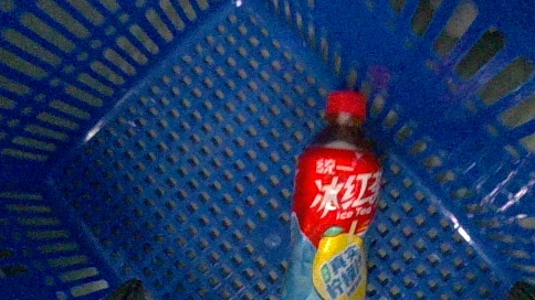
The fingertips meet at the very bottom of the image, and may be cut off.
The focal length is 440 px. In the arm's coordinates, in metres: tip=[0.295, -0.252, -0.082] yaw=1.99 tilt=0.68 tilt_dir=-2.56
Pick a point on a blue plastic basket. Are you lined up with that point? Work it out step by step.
Blue plastic basket: at (154, 182)
Where the gripper would land if lowered straight down: (333, 274)
Offset right in the image: about -0.156 m
Offset up in the image: about 0.074 m
Image right, in the arm's axes = (cos(yaw), sin(yaw)) = (cos(1.99), sin(1.99)) = (-0.407, 0.913)
Image up, in the arm's axes = (-sin(yaw), cos(yaw)) = (-0.913, -0.407)
Move = offset right * image right + offset up * image up = -0.156 * (-0.407, 0.913) + 0.074 * (-0.913, -0.407) = (-0.004, -0.173) m
Goal = tip + move = (0.295, -0.252) + (-0.004, -0.173) = (0.291, -0.425) m
Distance to move = sqrt((-0.004)^2 + (-0.173)^2) = 0.173 m
Lined up (within 0.02 m)? 0.173 >= 0.02, so no
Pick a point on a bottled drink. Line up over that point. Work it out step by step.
Bottled drink: at (332, 229)
Where the gripper would land if lowered straight down: (333, 274)
Offset right in the image: about -0.002 m
Offset up in the image: about 0.030 m
Image right, in the arm's axes = (cos(yaw), sin(yaw)) = (cos(1.99), sin(1.99)) = (-0.407, 0.913)
Image up, in the arm's axes = (-sin(yaw), cos(yaw)) = (-0.913, -0.407)
Move = offset right * image right + offset up * image up = -0.002 * (-0.407, 0.913) + 0.030 * (-0.913, -0.407) = (-0.027, -0.014) m
Goal = tip + move = (0.295, -0.252) + (-0.027, -0.014) = (0.268, -0.266) m
Distance to move = sqrt((-0.027)^2 + (-0.014)^2) = 0.030 m
Already lined up (within 0.02 m)? 0.030 >= 0.02, so no
